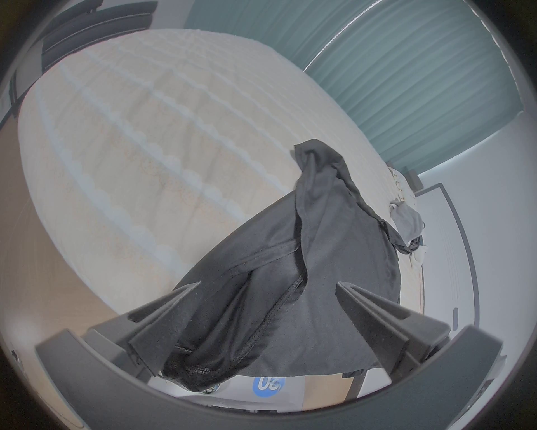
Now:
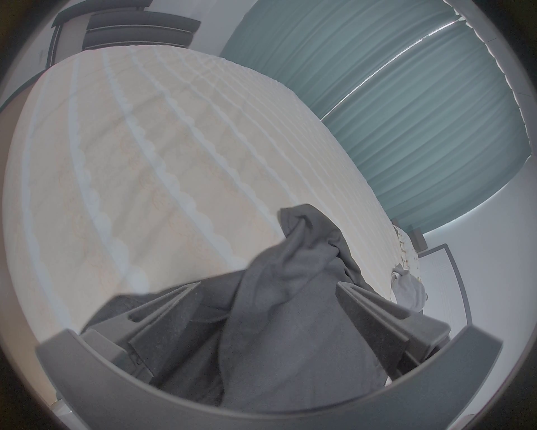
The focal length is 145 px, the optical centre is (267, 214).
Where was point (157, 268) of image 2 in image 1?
[223, 184]
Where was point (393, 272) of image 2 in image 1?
[391, 204]
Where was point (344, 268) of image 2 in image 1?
[347, 189]
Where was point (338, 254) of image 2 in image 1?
[338, 175]
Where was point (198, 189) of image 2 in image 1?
[232, 133]
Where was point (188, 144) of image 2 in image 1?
[211, 104]
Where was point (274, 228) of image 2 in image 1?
[290, 157]
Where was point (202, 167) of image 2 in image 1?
[228, 119]
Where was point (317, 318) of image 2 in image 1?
[334, 220]
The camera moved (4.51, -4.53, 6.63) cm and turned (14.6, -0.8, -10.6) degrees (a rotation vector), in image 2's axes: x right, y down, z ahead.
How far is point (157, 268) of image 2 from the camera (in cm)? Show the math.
Same point in image 1: (223, 184)
Lens distortion: too large to triangulate
Depth by eye ≈ 9.7 cm
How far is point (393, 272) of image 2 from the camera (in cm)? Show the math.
Same point in image 1: (391, 204)
Lens distortion: too large to triangulate
Depth by eye ≈ 48.5 cm
